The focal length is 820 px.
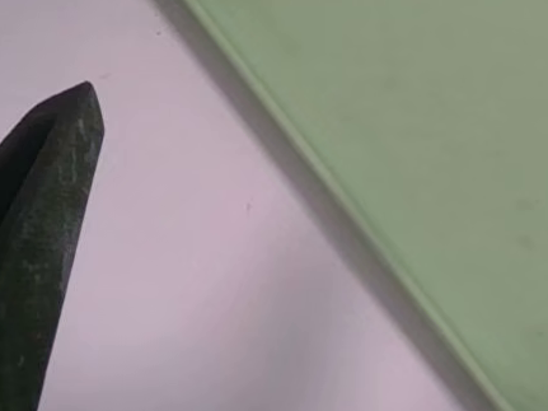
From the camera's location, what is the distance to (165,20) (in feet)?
0.84

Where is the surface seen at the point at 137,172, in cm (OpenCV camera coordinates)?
(-4.0, -1.0, 24.7)

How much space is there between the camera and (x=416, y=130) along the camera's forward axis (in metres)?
0.24

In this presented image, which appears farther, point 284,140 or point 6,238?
point 284,140

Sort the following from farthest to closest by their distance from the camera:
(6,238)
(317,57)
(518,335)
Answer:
(317,57) > (518,335) > (6,238)

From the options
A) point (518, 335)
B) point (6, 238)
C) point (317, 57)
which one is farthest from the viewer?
point (317, 57)

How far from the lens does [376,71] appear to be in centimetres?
24.3

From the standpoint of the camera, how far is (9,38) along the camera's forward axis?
0.26 metres

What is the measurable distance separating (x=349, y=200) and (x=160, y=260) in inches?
2.25

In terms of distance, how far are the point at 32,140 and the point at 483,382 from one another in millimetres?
150

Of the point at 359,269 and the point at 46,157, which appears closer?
the point at 46,157

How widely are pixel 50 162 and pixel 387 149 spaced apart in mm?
147

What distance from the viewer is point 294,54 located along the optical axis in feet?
0.81

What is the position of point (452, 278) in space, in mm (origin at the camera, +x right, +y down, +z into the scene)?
(50, 20, 230)

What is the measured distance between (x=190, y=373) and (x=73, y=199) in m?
0.13

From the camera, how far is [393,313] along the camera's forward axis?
232 millimetres

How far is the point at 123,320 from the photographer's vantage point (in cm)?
23.9

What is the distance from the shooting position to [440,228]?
0.763ft

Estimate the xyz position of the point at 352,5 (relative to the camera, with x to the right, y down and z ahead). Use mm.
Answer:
(24, -61, 247)

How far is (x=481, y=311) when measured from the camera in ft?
0.74

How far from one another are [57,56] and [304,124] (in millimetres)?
80

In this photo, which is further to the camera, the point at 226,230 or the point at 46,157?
the point at 226,230
